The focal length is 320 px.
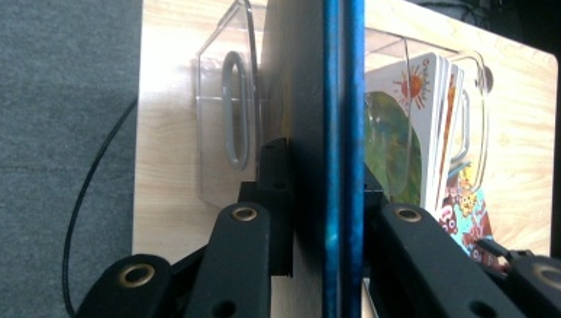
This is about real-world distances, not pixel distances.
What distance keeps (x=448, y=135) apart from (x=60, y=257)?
3.060 ft

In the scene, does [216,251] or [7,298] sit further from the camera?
[7,298]

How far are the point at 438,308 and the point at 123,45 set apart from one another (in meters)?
0.99

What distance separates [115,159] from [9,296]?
414 mm

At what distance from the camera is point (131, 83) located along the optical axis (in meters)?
0.87

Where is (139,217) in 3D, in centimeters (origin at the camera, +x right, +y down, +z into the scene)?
(-13.5, 5.6, 29.7)

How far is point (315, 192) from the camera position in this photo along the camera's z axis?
7.4 cm

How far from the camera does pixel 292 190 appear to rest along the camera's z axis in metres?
0.09

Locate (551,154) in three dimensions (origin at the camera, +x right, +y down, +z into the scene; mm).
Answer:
(562, -9, 659)

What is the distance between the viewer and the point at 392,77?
30.7 centimetres

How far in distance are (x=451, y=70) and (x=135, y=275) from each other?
0.31m

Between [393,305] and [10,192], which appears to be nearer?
[393,305]

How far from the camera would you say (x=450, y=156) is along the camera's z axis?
0.30 m

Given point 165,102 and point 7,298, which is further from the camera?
point 7,298

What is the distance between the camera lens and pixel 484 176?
556 mm

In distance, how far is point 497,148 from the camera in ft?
1.88

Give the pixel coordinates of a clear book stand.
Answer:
(228, 124)

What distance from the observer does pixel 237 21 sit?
8.40 inches
